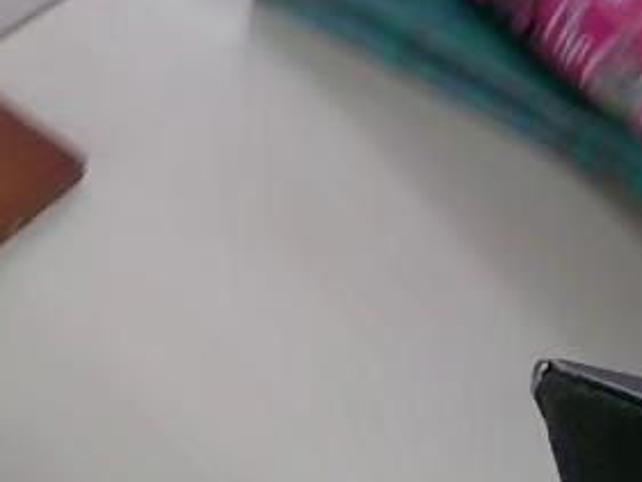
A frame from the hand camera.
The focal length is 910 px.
Check whether point (583, 407) lies at a greater depth than point (563, 65).
Options: Yes | No
Answer:
No
Find the distance between point (439, 53) and the camera.
Options: 159 millimeters | 322 millimeters
Answer:
322 millimeters
Point (12, 272) or point (366, 145), which one's closer?
Options: point (366, 145) | point (12, 272)
Answer:
point (12, 272)
Can you tell how far point (496, 69) is from the camera?
Options: 316 millimeters | 587 millimeters | 170 millimeters
Answer:
316 millimeters
Depth reading at point (252, 19)?
Options: 345 millimeters | 175 millimeters
Answer:
345 millimeters
